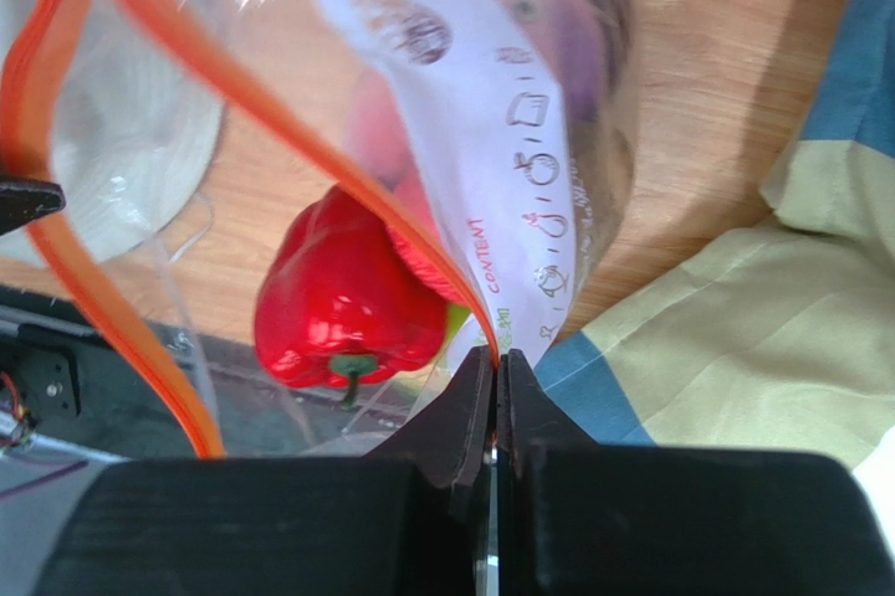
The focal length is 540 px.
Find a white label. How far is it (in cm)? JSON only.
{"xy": [450, 50], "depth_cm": 13.5}
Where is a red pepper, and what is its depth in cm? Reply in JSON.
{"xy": [351, 317], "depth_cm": 20.9}
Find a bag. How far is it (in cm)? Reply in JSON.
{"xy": [468, 96], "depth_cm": 13.6}
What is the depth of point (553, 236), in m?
0.14
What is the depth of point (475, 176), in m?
0.14
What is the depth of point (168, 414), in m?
0.47
